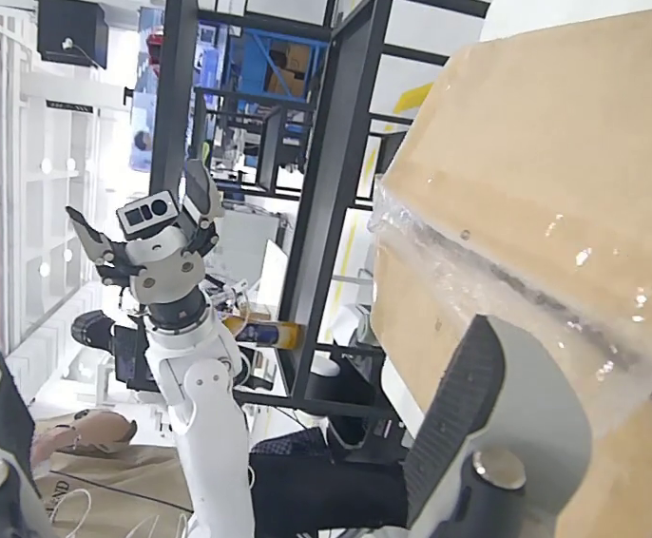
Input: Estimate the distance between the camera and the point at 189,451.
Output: Approximately 50.2 cm.
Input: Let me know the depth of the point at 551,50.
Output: Approximately 26.6 cm.
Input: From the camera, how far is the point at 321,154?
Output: Approximately 104.5 cm.
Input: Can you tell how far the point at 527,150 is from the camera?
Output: Approximately 27.1 cm.
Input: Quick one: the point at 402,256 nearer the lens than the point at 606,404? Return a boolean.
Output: False
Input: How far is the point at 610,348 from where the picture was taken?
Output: Approximately 19.1 cm.
